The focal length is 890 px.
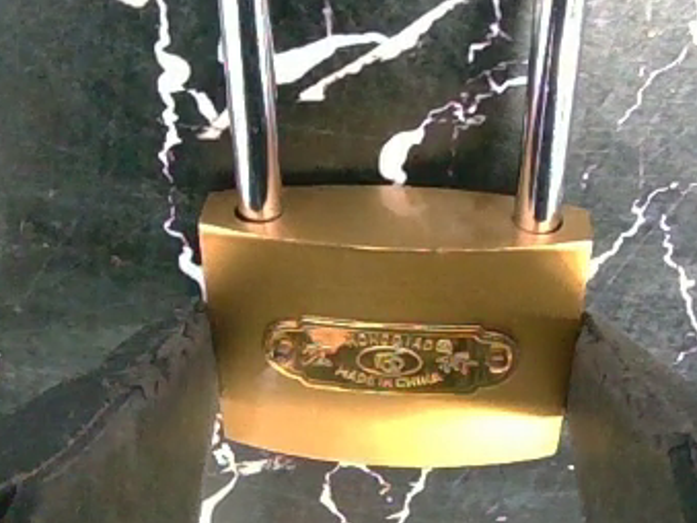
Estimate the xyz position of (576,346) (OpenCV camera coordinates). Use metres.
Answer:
(0.034, 0.013, 0.132)

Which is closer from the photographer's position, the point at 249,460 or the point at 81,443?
the point at 81,443

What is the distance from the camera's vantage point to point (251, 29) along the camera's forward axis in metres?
0.116

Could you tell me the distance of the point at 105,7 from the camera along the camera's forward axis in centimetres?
11.8

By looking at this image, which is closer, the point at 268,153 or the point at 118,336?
the point at 268,153

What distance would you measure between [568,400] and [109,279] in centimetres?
7.6

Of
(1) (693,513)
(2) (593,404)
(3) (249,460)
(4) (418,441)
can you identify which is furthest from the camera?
(3) (249,460)

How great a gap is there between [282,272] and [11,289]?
4.9 cm

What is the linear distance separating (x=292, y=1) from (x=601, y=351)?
0.063 m

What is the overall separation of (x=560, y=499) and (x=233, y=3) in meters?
0.138

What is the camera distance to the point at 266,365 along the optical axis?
0.454 feet

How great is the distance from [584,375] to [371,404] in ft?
0.111

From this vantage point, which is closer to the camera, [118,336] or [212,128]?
[212,128]

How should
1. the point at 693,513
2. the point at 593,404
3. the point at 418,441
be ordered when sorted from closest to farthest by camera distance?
1. the point at 693,513
2. the point at 593,404
3. the point at 418,441

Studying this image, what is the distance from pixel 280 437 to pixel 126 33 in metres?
0.067

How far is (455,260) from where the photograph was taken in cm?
12.7

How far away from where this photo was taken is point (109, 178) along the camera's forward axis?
0.136 metres

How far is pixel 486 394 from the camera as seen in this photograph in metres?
0.138

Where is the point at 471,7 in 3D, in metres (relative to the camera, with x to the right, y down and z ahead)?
(0.017, -0.035, 0.121)

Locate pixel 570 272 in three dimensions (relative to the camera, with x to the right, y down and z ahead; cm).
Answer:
(3.2, 0.2, 12.7)

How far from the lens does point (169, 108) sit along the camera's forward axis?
12.8cm

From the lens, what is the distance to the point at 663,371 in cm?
11.1

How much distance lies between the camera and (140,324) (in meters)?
0.156
